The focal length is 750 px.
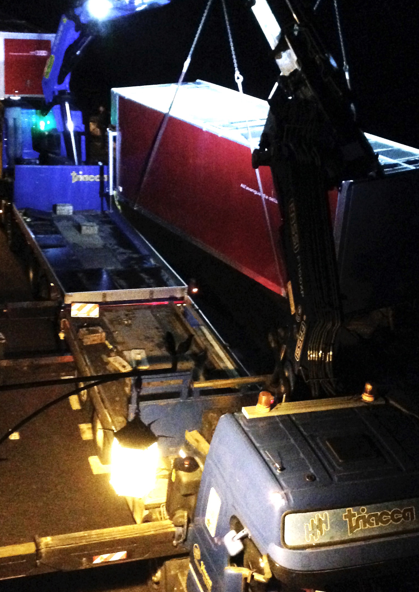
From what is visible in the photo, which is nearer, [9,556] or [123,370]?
[9,556]

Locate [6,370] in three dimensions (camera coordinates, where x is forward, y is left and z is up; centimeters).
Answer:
(920, 246, -91)

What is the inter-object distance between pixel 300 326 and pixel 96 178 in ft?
30.3

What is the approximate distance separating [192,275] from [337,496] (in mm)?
12362

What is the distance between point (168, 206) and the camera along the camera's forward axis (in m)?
16.6

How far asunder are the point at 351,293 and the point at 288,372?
18.6ft

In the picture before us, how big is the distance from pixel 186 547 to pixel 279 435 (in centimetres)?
178

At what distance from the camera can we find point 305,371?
7.24 meters

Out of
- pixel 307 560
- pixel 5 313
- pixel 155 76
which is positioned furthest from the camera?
pixel 155 76

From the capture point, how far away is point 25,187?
607 inches

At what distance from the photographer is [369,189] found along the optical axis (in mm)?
11967

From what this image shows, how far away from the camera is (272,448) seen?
19.1ft

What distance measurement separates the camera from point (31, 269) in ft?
48.2

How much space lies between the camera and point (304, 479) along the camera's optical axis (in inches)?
217

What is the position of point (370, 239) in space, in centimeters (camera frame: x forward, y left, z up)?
(1241, -265, 93)

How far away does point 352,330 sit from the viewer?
46.8 feet

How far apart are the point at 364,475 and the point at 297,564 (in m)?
0.89

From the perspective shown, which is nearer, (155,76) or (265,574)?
(265,574)

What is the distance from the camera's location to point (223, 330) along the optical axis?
14.7 m

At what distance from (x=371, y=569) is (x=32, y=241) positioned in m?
10.0

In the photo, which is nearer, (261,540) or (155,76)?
(261,540)

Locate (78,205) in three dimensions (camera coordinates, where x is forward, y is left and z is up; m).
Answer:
(15.58, 2.67, 1.83)

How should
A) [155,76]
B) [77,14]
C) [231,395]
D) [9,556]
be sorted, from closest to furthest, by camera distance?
[9,556] → [231,395] → [77,14] → [155,76]
